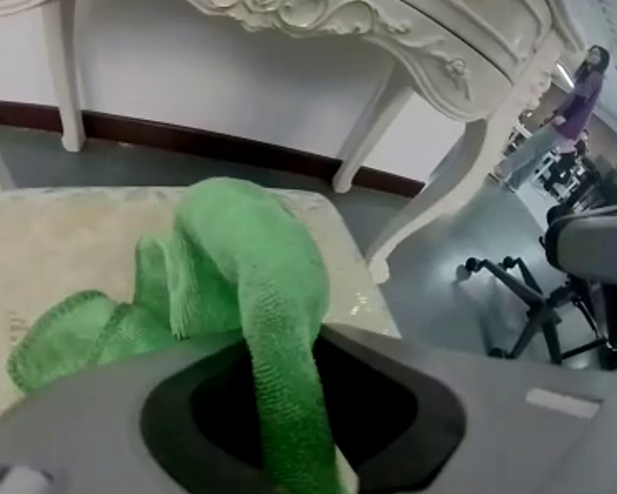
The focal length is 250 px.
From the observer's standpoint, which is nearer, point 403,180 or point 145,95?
point 145,95

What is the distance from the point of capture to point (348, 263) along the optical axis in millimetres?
203

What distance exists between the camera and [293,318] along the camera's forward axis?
9.3 cm

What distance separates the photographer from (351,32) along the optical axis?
213 millimetres

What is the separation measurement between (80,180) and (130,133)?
0.224 m

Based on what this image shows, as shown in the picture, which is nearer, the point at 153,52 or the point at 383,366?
the point at 383,366

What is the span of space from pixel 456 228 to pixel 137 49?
5.050 feet

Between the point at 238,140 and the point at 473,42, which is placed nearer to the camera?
the point at 473,42

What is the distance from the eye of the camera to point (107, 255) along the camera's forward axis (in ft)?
0.411

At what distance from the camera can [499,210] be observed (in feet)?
5.540

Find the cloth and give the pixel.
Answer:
(238, 281)

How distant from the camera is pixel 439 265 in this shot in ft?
3.332

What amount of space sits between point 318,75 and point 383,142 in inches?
14.78

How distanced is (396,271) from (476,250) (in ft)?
2.100

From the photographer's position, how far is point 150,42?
1.495 ft

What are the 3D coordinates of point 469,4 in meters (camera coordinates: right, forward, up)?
(0.194, 0.177, 0.267)

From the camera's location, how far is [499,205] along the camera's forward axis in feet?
5.773

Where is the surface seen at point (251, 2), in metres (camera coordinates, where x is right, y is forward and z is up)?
(-0.054, 0.170, 0.236)
